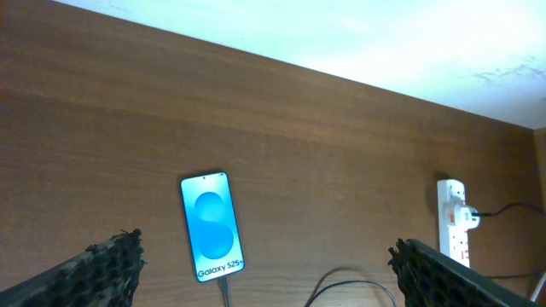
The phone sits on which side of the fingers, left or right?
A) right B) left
B
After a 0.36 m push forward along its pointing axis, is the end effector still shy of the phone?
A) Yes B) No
B
